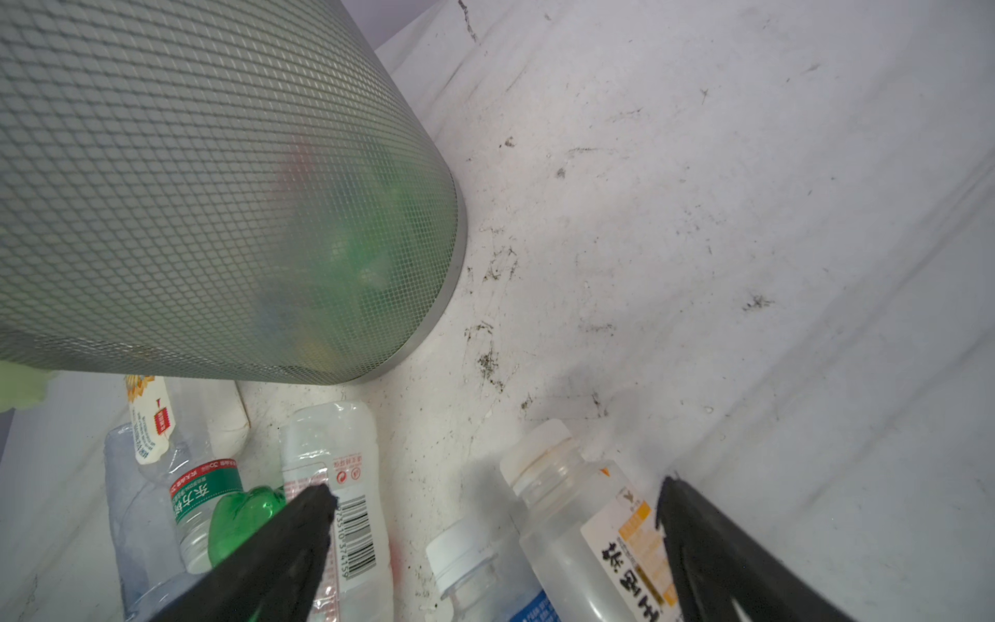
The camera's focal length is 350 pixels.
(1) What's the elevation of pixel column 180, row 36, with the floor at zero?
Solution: approximately 18.6 centimetres
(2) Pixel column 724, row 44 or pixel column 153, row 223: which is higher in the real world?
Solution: pixel column 153, row 223
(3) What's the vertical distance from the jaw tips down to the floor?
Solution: approximately 11.9 centimetres
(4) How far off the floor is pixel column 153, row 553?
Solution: approximately 4.8 centimetres
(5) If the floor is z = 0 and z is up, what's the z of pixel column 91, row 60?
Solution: approximately 19.8 centimetres
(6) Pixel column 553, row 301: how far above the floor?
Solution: approximately 0.0 centimetres
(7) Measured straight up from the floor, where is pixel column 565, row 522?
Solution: approximately 5.3 centimetres
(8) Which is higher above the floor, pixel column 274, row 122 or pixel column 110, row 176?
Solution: pixel column 110, row 176
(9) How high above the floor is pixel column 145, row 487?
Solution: approximately 5.5 centimetres
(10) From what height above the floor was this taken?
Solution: approximately 21.7 centimetres
